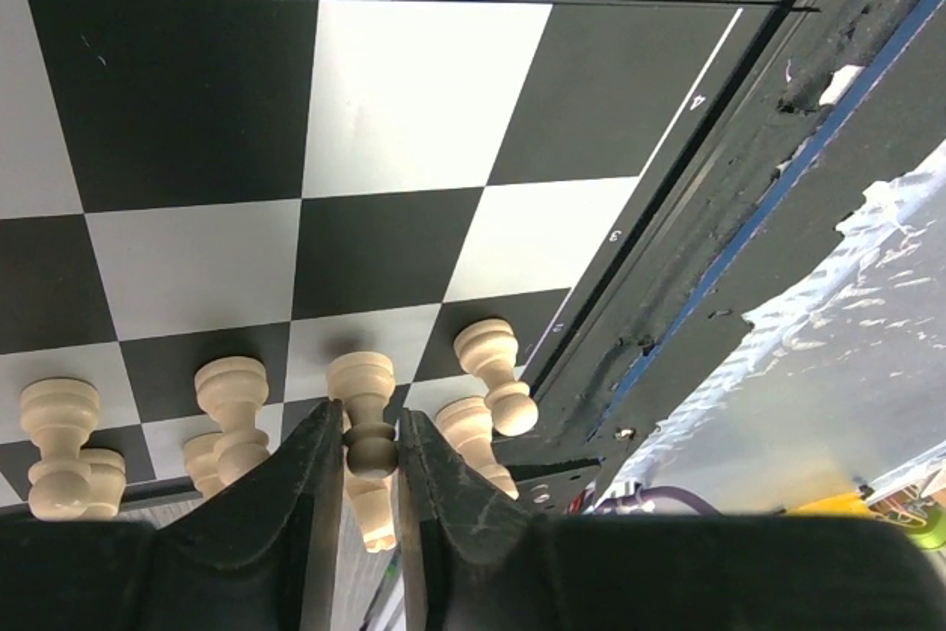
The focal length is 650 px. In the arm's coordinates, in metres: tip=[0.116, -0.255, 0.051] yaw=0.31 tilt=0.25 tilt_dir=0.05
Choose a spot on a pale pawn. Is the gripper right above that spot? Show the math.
Pale pawn: pixel (361, 379)
Where the gripper would land: (364, 413)
Gap right in the image ~ 0.001 m
Gap up in the image ~ -0.003 m
Image right, in the arm's axes = (cos(yaw), sin(yaw)) = (cos(0.31), sin(0.31)) = (0.952, 0.305)
Image up, in the arm's axes = (-sin(yaw), cos(yaw)) = (-0.305, 0.952)
Move = gap right * image right + gap up * image up = 0.001 * (0.952, 0.305) + (-0.003) * (-0.305, 0.952) = (0.002, -0.003) m
Goal = tip + move = (0.116, -0.255) + (0.002, -0.003) = (0.118, -0.258) m
Length of the move = sqrt(0.002**2 + (-0.003)**2) = 0.004 m
Lined up (within 0.02 m)? 0.004 < 0.02, so yes
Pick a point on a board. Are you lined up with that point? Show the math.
Board: pixel (178, 106)
Where the gripper would land: (364, 413)
Gap right in the image ~ -0.023 m
Gap up in the image ~ 0.075 m
Image right, in the arm's axes = (cos(yaw), sin(yaw)) = (cos(0.31), sin(0.31)) = (0.952, 0.305)
Image up, in the arm's axes = (-sin(yaw), cos(yaw)) = (-0.305, 0.952)
Move = gap right * image right + gap up * image up = -0.023 * (0.952, 0.305) + 0.075 * (-0.305, 0.952) = (-0.045, 0.064) m
Goal = tip + move = (0.116, -0.255) + (-0.045, 0.064) = (0.071, -0.191) m
Length of the move = sqrt((-0.045)**2 + 0.064**2) = 0.078 m
Lined up (within 0.02 m)? 0.078 >= 0.02, so no
